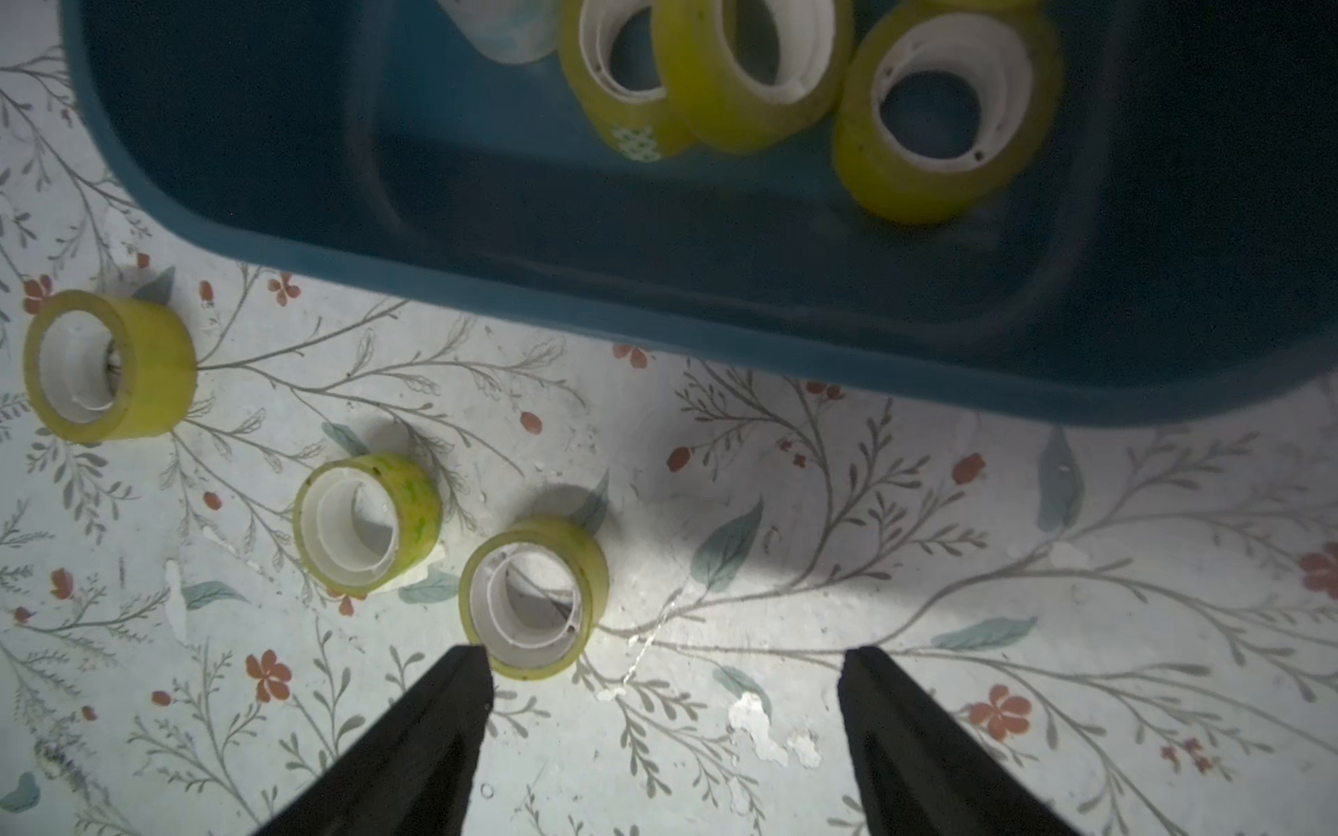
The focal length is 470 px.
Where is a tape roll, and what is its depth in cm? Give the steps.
Pixel: (992, 47)
Edge pixels: (840, 107), (1051, 122)
Size in pixels = sqrt((1051 - 840)^2 + (122 - 107)^2) = 212 px
True size: about 4.8 cm
Depth = focal length * true size / size in pixels = 470 * 4.8 / 212 = 10.6 cm
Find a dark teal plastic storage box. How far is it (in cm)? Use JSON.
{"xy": [313, 132], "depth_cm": 14.1}
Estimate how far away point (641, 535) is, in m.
0.15
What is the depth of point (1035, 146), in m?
0.11
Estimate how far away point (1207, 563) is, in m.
0.13
